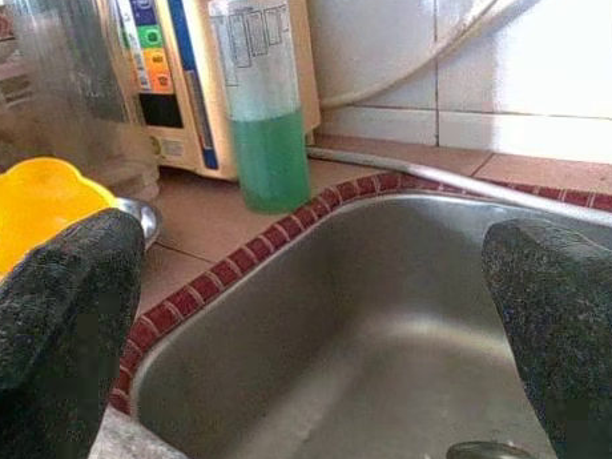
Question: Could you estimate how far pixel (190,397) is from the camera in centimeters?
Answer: 34.9 cm

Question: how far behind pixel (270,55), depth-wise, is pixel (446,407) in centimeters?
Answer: 5.8 cm

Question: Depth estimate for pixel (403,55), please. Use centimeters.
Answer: 50.0 cm

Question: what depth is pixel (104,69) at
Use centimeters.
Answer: 44.2 cm

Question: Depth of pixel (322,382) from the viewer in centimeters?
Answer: 45.5 cm

